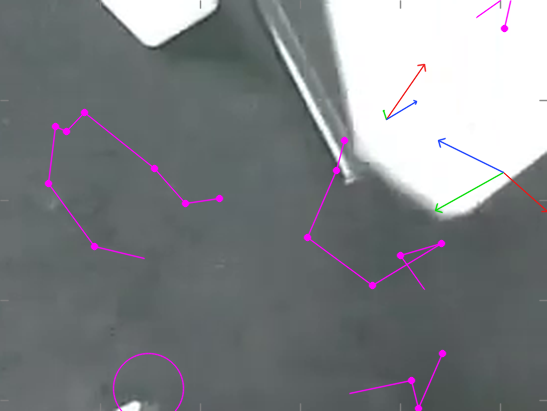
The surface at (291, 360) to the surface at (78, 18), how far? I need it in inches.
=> 5.2 inches
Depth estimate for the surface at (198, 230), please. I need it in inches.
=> 10.0 inches
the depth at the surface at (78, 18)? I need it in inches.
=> 11.3 inches
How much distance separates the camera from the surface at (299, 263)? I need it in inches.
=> 10.0 inches
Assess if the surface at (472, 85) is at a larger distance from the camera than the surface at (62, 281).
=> no
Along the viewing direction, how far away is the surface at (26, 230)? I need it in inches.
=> 9.5 inches
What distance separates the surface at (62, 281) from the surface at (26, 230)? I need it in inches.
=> 0.7 inches
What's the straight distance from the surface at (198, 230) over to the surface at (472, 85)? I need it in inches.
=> 5.7 inches
